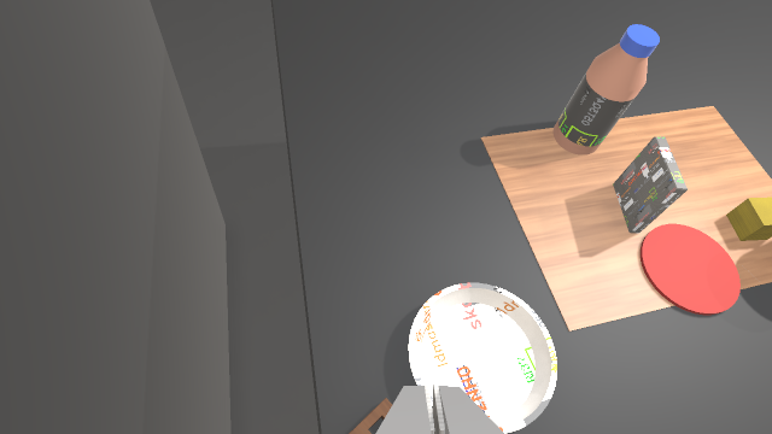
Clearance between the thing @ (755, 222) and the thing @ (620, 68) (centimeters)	15
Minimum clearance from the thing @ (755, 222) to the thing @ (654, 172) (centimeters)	11
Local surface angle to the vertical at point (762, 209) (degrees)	89
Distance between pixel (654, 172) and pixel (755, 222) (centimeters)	13
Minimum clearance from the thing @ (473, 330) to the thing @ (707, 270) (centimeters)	13
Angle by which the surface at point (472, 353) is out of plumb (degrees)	90
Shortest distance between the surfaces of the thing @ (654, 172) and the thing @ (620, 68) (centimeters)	4
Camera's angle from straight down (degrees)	32
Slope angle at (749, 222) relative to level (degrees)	90
